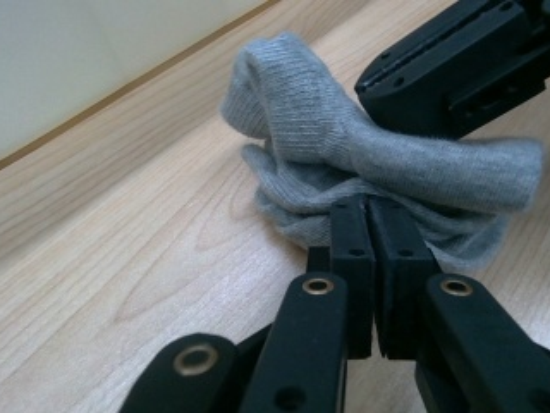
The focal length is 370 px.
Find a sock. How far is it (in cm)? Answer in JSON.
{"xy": [308, 110], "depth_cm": 8.7}
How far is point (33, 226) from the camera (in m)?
0.128
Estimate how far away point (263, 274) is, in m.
0.118
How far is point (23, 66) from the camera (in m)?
0.127
